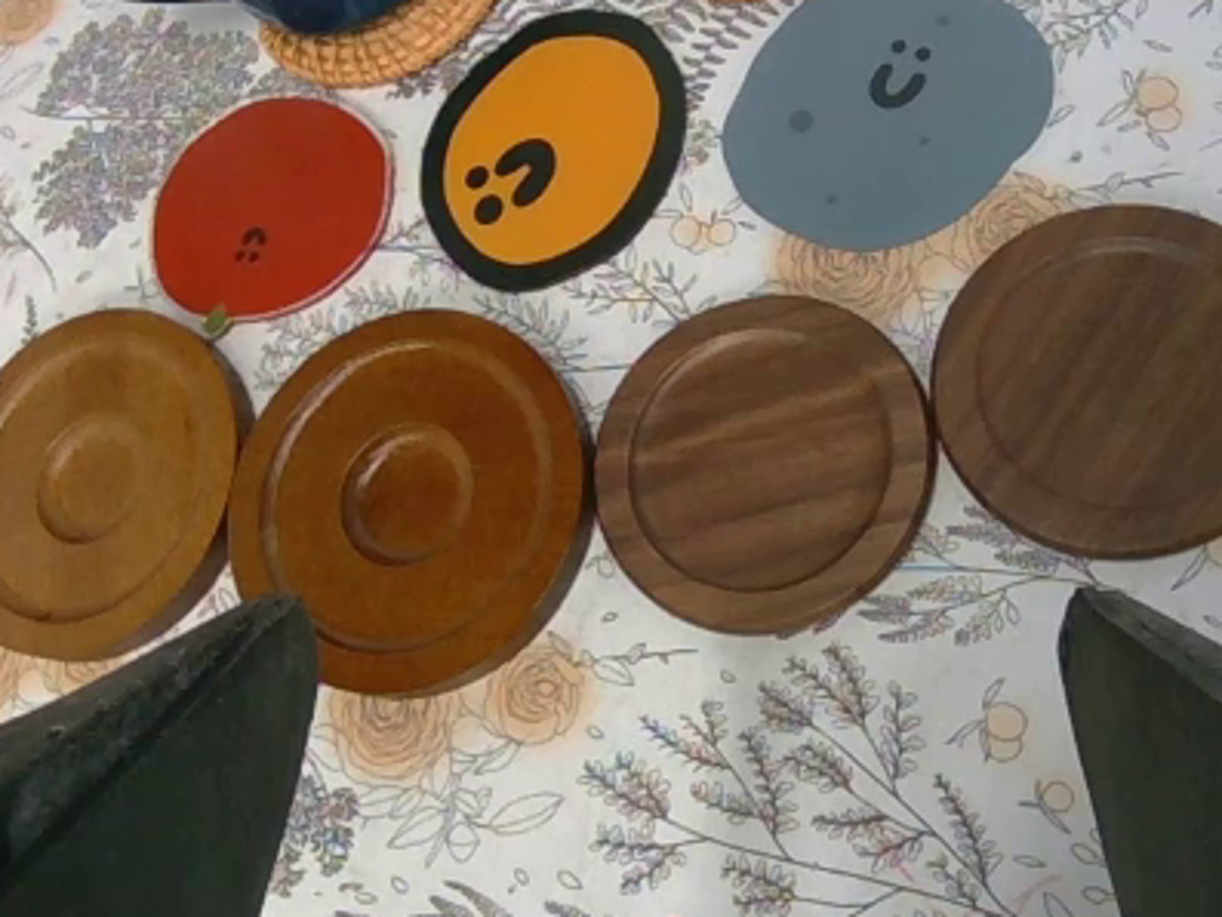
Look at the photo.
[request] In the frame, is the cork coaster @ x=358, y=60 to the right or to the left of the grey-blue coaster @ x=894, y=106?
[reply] Left.
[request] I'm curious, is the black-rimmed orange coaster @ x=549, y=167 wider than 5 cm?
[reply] Yes.
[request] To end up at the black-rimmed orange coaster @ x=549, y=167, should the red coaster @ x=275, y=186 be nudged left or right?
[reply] Right.
